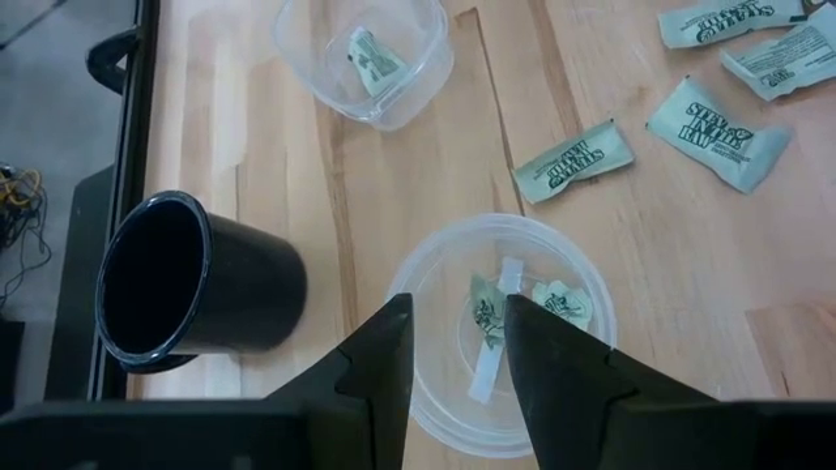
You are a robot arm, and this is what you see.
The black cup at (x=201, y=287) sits 16.8 cm from the gripper's fingertips.
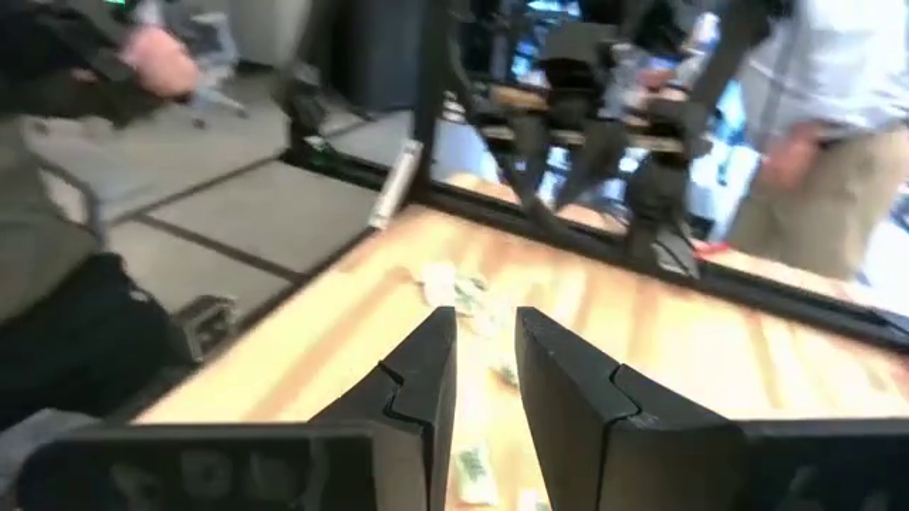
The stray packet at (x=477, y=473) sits 30.2 cm from the gripper's fingertips.
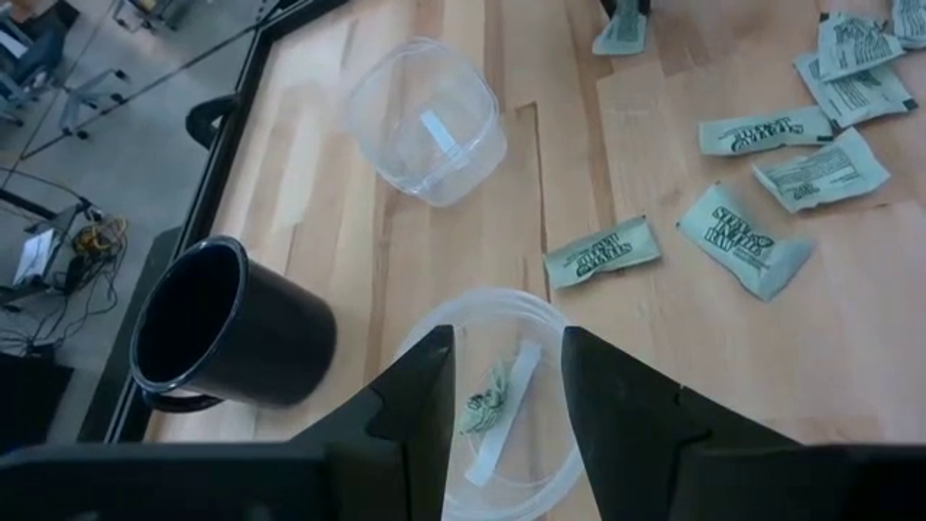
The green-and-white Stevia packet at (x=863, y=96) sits 25.2 cm from the gripper's fingertips.
